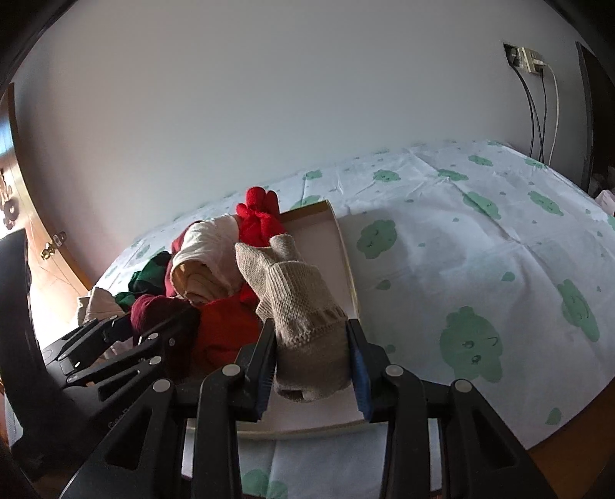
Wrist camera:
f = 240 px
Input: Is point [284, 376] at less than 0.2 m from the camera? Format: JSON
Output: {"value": true}
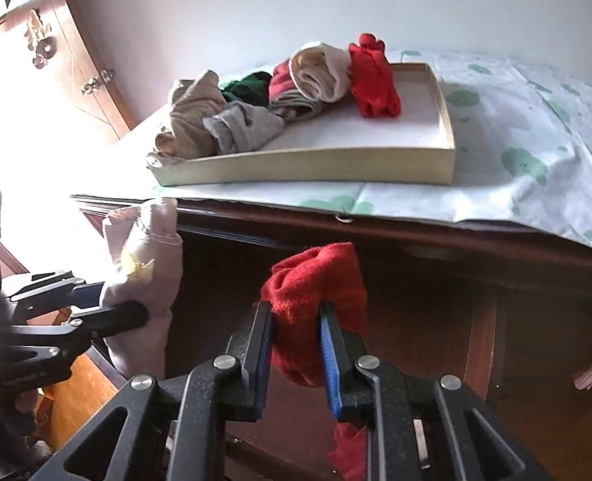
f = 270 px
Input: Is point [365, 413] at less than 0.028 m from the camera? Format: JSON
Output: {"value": false}
